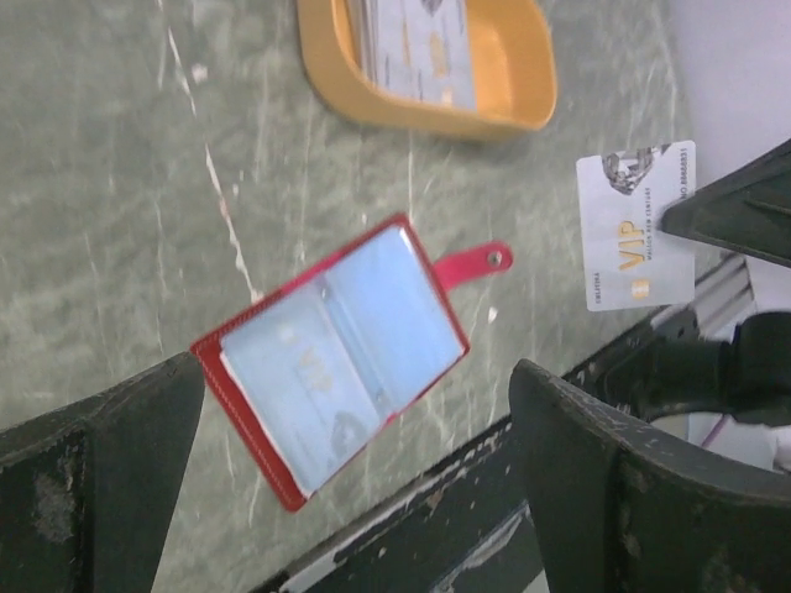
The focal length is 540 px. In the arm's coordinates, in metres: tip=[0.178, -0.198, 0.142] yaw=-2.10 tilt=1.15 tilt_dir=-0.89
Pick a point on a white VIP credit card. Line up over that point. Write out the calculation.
White VIP credit card: at (638, 260)
Going straight down, the gripper lands at: (191, 364)
Offset right in the picture ≈ 0.188 m
Offset up in the picture ≈ 0.058 m
Picture right, in the arm's axes = (cos(yaw), sin(yaw)) = (cos(-2.10), sin(-2.10)) = (-0.505, -0.863)
Picture up, in the arm's axes = (-sin(yaw), cos(yaw)) = (0.863, -0.505)
Move = offset right × picture right + offset up × picture up = 0.188 × (-0.505, -0.863) + 0.058 × (0.863, -0.505) = (-0.045, -0.192) m
New position = tip + move = (0.178, -0.198) + (-0.045, -0.192) = (0.133, -0.390) m
Length of the move = √((-0.045)² + (-0.192)²) = 0.197 m
Lined up before the move (within 0.02 m)? 0.197 ≥ 0.02, so no
